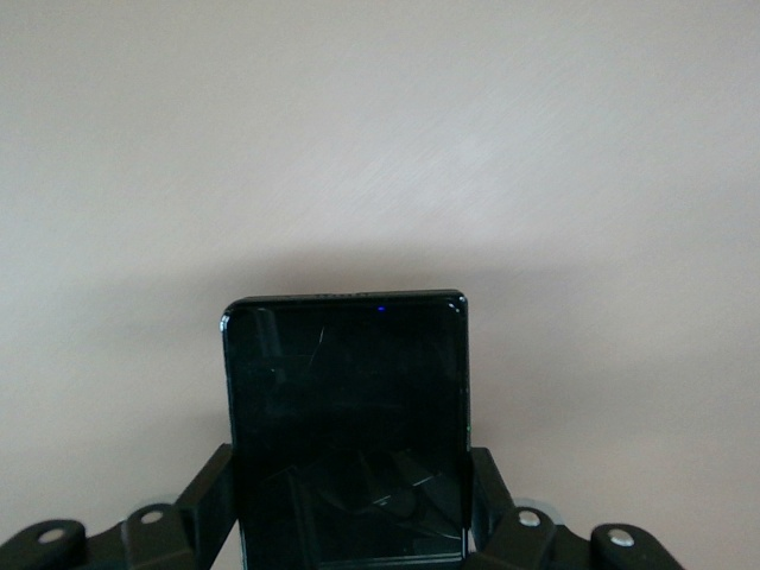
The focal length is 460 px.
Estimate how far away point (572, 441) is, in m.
0.20
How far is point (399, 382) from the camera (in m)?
0.13
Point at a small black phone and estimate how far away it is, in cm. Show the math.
Pixel: (349, 385)
Edge pixels: (232, 435), (469, 429)
Size in the image = √((469 − 232)² + (435 − 429)²) = 237 px
True size ≈ 6.9 cm
Depth = focal length × true size ÷ size in the image = 460 × 6.9 ÷ 237 = 13.4 cm
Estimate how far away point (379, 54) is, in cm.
18.1
